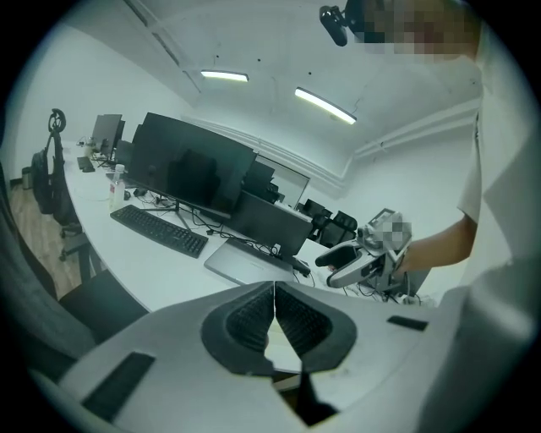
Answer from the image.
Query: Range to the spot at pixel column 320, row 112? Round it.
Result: ~2.6 meters
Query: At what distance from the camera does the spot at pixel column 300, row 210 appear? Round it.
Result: ~3.6 meters
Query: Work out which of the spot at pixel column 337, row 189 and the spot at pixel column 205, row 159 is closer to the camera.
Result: the spot at pixel column 205, row 159
